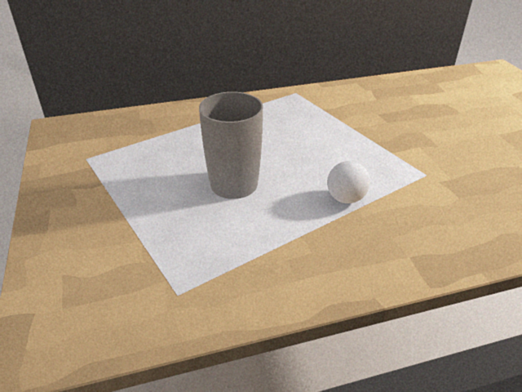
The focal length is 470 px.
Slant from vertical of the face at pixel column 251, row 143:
2°
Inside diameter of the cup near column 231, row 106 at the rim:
90mm
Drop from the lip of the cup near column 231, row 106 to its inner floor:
142mm
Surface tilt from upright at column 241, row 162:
3°
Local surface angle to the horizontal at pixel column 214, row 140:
89°
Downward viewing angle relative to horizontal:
39°
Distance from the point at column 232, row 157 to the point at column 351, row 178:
181mm
